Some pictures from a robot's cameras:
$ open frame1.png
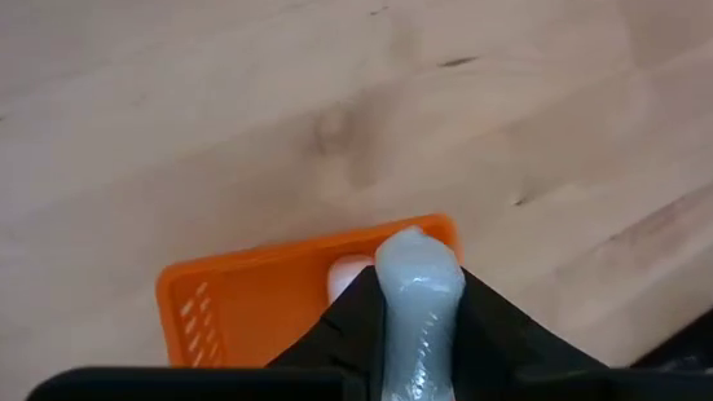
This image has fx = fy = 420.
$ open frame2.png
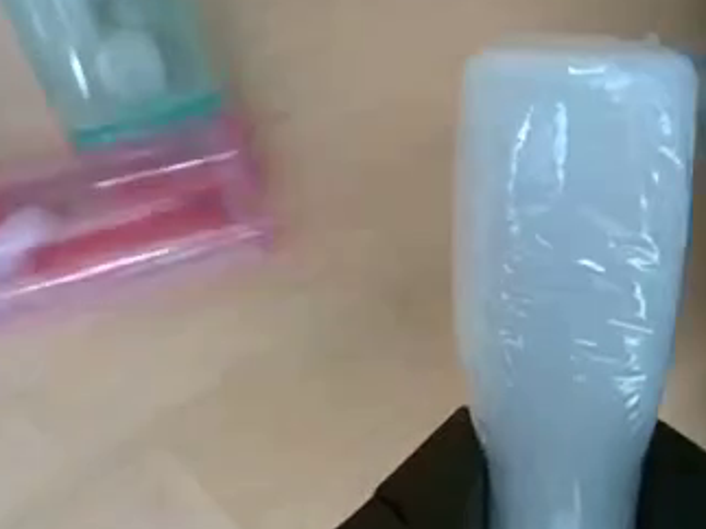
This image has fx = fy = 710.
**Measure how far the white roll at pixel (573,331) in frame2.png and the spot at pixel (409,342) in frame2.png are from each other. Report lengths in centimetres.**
8.2 centimetres

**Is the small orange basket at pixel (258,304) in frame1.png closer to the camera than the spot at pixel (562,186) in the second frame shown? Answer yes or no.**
no

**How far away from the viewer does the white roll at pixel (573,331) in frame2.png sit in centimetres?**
7.5 centimetres

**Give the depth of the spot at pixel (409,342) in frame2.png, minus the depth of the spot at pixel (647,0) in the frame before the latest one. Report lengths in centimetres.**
-12.1 centimetres

